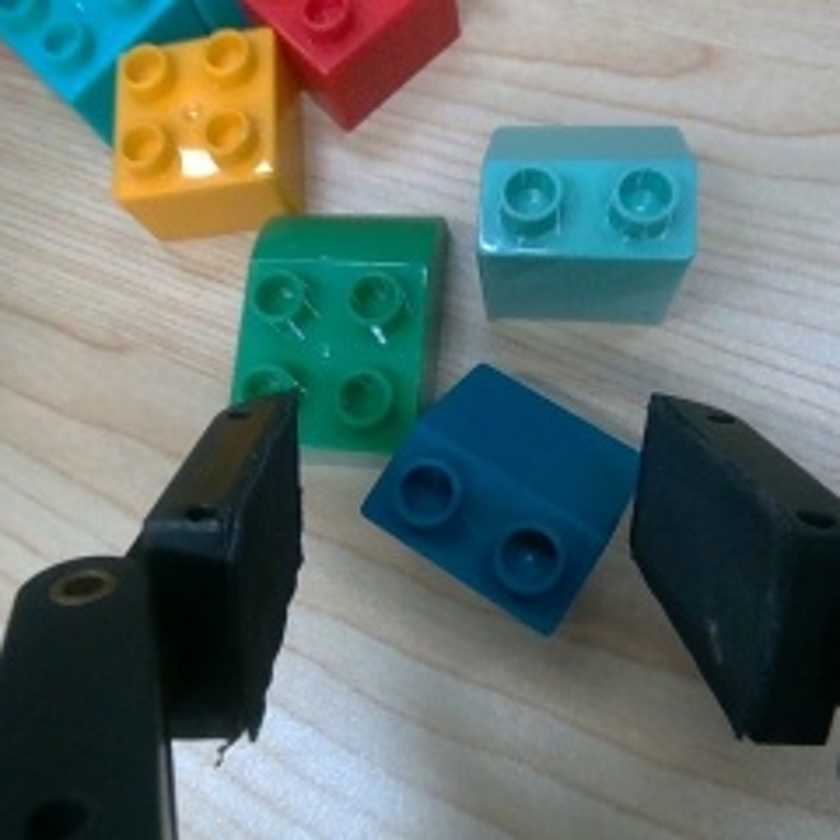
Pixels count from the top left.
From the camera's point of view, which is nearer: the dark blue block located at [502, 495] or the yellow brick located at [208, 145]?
The dark blue block.
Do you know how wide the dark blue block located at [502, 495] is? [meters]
0.03 meters.
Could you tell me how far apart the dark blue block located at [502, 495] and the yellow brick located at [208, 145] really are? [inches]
3 inches.
